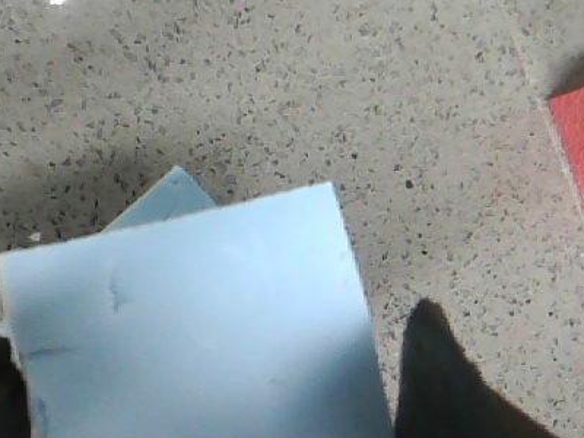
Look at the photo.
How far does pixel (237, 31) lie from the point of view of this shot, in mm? I'd estimate 245mm.
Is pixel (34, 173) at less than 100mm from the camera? No
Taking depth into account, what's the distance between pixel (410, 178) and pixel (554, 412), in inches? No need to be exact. Approximately 4in.
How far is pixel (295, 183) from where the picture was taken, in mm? About 248mm.
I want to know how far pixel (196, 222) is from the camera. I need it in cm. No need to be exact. About 11cm from the camera.
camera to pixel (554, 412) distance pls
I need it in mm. Estimated at 276mm.
